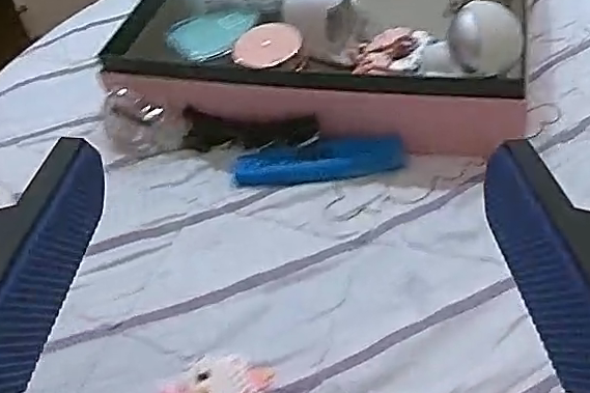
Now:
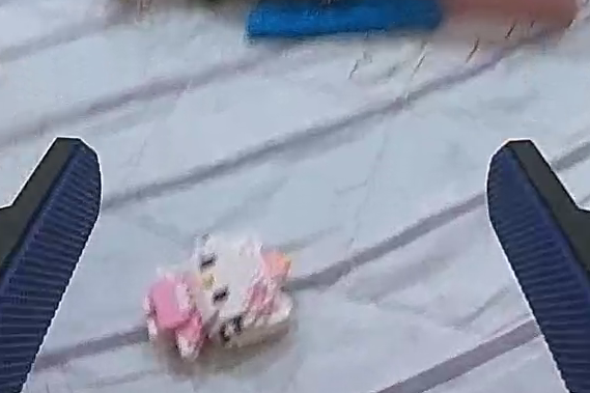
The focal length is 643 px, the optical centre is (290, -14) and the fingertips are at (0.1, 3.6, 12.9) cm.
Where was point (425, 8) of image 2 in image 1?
[389, 153]
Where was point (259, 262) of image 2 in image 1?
[246, 375]
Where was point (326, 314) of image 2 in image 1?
out of view
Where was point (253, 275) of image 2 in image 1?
[241, 386]
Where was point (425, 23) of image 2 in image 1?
[389, 166]
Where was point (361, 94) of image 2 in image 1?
[332, 231]
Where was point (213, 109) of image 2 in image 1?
[205, 245]
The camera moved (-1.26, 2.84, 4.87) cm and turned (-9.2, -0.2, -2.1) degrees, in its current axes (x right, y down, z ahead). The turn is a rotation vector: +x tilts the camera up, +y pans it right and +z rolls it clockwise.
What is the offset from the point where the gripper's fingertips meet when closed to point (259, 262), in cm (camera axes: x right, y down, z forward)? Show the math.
In image 1: (246, 375)
Lens distortion: too large to triangulate
Depth ≈ 21.9 cm
Right of the camera ≈ -1.1 cm
Down from the camera ≈ 10.1 cm
From the fingertips = (right, down, depth) − fingertips = (-1.1, 10.1, 21.9) − (0.1, 3.6, 12.9) = (-1.2, 6.5, 9.0) cm
Would the fingertips close on that exact spot? no
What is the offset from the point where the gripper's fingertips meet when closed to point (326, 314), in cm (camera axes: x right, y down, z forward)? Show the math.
In image 1: out of view, so can't triangulate
Depth ≈ 21.7 cm
Right of the camera ≈ 1.3 cm
Down from the camera ≈ 12.2 cm
From the fingertips = (right, down, depth) − fingertips = (1.3, 12.2, 21.7) − (0.1, 3.6, 12.9) = (1.2, 8.6, 8.8) cm
Would the fingertips close on that exact spot? no
